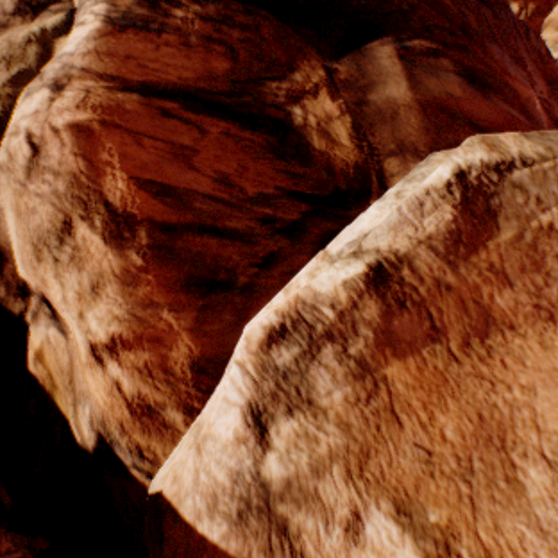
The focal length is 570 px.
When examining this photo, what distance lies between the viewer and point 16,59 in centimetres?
931

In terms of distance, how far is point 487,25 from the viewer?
491 inches

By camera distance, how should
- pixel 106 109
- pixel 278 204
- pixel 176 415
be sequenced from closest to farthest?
1. pixel 176 415
2. pixel 106 109
3. pixel 278 204

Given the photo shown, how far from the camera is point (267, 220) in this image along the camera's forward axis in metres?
6.92

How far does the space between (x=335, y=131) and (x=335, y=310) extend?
4.62 m

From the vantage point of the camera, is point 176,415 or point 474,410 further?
point 176,415

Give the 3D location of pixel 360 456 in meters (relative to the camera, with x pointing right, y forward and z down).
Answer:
(0.51, 3.81, 1.10)

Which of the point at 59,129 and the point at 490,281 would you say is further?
the point at 59,129

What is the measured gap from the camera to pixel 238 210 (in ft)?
22.5

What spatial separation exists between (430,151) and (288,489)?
5.12 m

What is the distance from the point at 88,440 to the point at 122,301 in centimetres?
213

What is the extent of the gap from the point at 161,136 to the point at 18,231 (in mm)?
2107

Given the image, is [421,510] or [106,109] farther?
[106,109]

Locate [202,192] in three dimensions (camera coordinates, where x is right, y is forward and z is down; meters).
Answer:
(-0.91, 6.67, -1.05)

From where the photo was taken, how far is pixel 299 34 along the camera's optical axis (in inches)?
340

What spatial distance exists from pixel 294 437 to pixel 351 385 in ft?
1.66

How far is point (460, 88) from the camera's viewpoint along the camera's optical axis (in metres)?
8.34

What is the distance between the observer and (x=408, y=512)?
12.0ft

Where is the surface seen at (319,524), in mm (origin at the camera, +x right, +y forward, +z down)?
(240, 3772, 1500)

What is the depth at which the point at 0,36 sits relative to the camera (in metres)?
10.3

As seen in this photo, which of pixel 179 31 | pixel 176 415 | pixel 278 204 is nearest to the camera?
pixel 176 415

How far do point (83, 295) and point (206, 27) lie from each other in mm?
4746

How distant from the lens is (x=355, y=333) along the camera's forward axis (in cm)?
400
